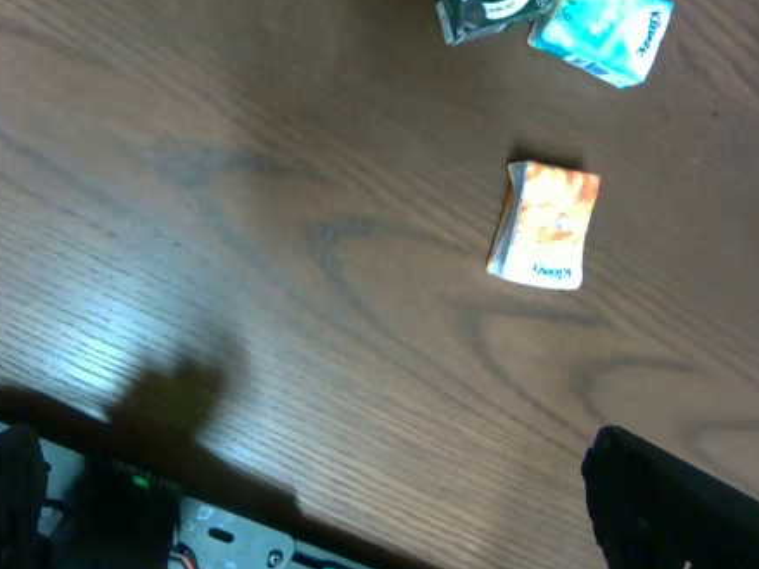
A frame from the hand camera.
distance from fingertips to the teal packet at (604,26)?
a. 8 cm
b. 35 cm
c. 17 cm
b
